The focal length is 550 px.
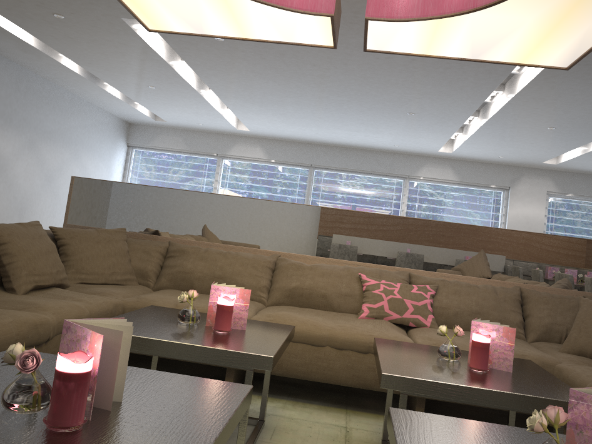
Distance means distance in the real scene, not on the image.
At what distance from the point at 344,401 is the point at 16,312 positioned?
5.29 feet

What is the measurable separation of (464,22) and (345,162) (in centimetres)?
746

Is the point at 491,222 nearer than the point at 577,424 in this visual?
No

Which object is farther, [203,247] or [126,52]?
[126,52]

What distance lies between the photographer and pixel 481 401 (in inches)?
68.4

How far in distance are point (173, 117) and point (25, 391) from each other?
864cm

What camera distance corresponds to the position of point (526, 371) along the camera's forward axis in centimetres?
210

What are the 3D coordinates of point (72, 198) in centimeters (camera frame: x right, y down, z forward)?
(-150, -16, 374)

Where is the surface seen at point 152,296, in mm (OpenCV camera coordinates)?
(-737, 382, 2887)

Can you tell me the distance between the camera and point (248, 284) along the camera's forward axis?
3237mm

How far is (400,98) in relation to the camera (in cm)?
624

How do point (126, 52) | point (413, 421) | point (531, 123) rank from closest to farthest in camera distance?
point (413, 421)
point (126, 52)
point (531, 123)

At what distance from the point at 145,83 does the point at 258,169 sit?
3570 millimetres

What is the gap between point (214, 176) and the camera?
1040 centimetres

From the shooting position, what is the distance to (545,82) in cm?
505

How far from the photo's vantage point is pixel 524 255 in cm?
342

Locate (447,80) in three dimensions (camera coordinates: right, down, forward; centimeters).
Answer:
(150, -140, 537)

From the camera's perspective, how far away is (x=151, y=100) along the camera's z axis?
810 centimetres

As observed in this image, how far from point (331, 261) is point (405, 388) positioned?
1.80 m

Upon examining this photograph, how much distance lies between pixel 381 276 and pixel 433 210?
23.2 ft

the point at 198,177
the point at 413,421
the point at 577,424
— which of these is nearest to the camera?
the point at 577,424

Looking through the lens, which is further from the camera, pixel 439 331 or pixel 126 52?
pixel 126 52

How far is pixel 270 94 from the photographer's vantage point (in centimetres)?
682
